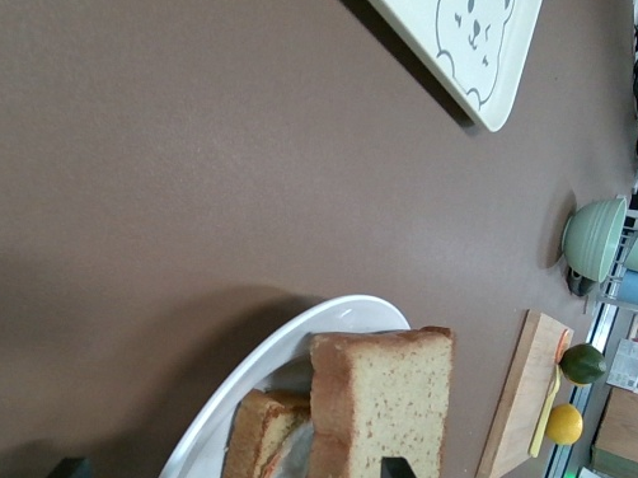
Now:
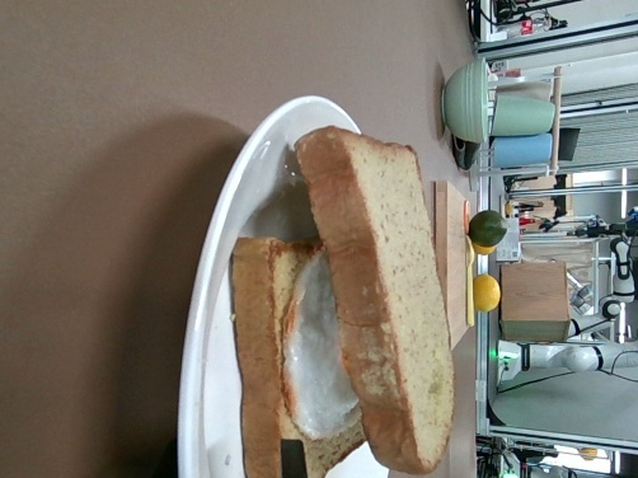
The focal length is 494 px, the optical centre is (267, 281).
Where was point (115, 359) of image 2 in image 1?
[109, 475]
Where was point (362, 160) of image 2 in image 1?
[368, 365]
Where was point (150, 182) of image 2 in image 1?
[182, 344]
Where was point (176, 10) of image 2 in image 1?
[249, 209]
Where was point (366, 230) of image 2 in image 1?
[346, 430]
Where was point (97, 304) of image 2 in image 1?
[107, 436]
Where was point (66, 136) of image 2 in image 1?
[120, 318]
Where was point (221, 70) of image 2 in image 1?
[282, 247]
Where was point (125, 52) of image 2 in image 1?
[190, 250]
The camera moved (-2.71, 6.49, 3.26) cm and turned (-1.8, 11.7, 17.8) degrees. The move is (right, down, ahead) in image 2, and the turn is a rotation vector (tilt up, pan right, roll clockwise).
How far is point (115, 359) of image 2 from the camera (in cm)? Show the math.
Match in image 1: (109, 475)
Lens distortion: small
Corrected for the turn = (109, 475) rotated by (1.8, -11.7, -17.8) degrees = (65, 529)
Parallax in y = 529 - 359 = 170 px
Pixels from centre = 529 - 281 = 248 px
Depth = (focal length × move down - pixels from centre × move ahead) / parallax = (494 × 6.49 - 248 × 3.26) / 170 = (3206.06 - 808.48) / 170 = 2397.58 / 170 = 14.1 cm
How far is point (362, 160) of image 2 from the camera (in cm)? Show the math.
Match in image 1: (368, 365)
Lens distortion: small
Corrected for the turn = (368, 365) rotated by (1.8, -11.7, -17.8) degrees = (285, 329)
Parallax in y = 329 - 160 = 169 px
Pixels from centre = 329 - 281 = 48 px
Depth = (focal length × move down - pixels from centre × move ahead) / parallax = (494 × 6.49 - 48 × 3.26) / 169 = (3206.06 - 156.48) / 169 = 3049.58 / 169 = 18.0 cm
